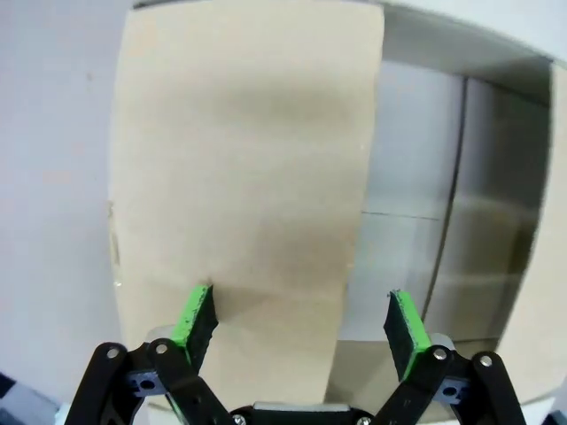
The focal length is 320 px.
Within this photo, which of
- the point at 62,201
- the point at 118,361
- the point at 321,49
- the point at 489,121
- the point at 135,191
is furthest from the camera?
the point at 62,201

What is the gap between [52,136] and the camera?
0.243 meters

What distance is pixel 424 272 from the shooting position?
0.257m

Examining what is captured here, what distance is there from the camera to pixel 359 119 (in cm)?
12.5

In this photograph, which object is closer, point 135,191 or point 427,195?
point 135,191

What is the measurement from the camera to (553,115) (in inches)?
4.75

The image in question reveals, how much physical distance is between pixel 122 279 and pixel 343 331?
0.644 feet

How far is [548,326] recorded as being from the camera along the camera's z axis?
152 millimetres

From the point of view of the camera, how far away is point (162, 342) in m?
0.094

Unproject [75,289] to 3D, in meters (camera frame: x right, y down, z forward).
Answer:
(-0.219, 0.076, 0.283)

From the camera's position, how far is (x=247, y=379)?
0.544 ft

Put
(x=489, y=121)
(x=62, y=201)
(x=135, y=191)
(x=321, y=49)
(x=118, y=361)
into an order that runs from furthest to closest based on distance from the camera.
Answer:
(x=62, y=201), (x=489, y=121), (x=135, y=191), (x=321, y=49), (x=118, y=361)

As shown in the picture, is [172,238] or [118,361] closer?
[118,361]

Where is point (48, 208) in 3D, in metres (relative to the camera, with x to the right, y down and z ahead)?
(-0.236, -0.009, 0.262)

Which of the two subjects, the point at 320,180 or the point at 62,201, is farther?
the point at 62,201

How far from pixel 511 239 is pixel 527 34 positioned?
194mm

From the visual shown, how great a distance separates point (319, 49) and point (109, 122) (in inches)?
7.99

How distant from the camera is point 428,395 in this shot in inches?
2.93

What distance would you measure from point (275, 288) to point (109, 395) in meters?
0.091

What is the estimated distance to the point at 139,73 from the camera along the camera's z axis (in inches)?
5.08

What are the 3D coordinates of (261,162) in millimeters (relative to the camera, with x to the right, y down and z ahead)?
(-9, -23, 135)

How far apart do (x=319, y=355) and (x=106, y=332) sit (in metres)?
0.257

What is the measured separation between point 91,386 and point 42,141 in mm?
277
